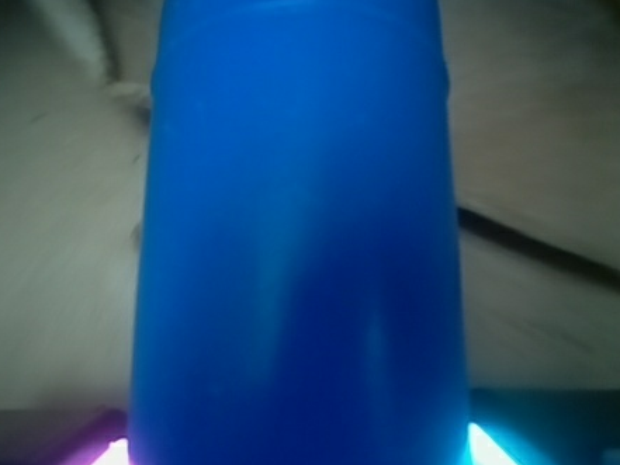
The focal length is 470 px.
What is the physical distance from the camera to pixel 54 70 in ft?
0.315

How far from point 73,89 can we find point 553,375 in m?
0.118

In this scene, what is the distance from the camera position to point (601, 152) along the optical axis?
105mm

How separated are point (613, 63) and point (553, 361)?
68 millimetres

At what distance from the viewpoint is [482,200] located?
4.02 inches

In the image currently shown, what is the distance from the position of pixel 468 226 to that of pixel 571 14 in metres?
0.053

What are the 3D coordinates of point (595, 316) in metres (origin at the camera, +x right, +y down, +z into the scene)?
(0.061, 0.018, 0.100)

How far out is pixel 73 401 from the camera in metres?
0.084

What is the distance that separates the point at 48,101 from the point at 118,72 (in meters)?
0.016

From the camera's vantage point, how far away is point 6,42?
3.70 inches

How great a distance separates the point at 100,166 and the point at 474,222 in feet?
0.262

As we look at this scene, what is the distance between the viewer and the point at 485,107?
104 millimetres

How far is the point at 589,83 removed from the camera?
0.106 metres

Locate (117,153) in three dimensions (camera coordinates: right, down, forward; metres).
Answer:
(-0.040, -0.017, 0.096)

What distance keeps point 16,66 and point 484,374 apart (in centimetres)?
11.8

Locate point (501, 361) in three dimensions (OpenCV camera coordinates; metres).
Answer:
(0.040, 0.027, 0.096)

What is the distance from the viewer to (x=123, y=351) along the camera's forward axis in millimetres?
87

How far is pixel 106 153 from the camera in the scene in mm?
96
